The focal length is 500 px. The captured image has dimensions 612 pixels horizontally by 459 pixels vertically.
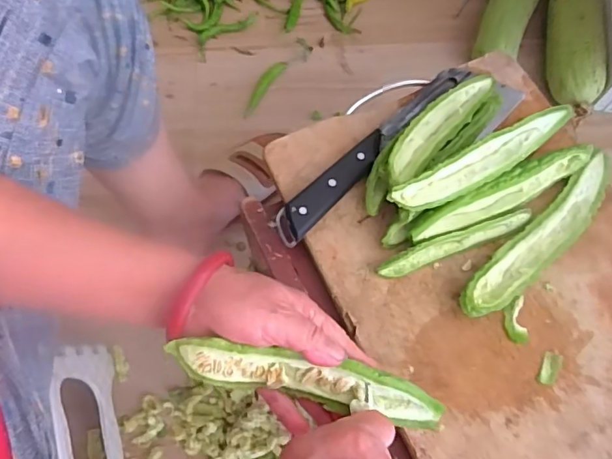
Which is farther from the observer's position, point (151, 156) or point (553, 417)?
point (151, 156)

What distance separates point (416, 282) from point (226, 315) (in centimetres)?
20.6

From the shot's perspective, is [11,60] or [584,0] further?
[584,0]

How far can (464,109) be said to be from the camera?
48.9 centimetres

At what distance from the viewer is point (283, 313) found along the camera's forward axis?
32.1cm

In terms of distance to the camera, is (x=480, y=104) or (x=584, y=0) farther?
(x=584, y=0)

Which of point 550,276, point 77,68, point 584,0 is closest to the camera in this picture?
point 77,68

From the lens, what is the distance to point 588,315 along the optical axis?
44.1 centimetres

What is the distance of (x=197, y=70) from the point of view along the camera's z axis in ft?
2.692

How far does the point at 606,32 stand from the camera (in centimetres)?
75.6

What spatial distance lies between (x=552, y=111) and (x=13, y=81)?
43.0cm

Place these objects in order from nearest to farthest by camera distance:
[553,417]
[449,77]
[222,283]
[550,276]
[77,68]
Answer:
[222,283] < [77,68] < [553,417] < [550,276] < [449,77]

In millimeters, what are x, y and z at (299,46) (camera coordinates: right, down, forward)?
(-11, -299, 823)

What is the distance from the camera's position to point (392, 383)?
1.090 ft

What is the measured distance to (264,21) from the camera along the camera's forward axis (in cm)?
84.7

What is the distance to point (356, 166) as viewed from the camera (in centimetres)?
47.7

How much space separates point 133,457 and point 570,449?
1.575 ft

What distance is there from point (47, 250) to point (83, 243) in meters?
0.021

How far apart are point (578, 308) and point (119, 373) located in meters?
0.531

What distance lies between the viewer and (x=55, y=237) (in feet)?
1.052

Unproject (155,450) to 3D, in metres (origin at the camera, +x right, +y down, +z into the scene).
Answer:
(-0.183, 0.269, 0.612)

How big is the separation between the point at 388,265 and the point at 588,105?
1.690 ft

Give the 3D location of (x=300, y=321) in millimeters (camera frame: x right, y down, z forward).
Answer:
(-4, 60, 325)
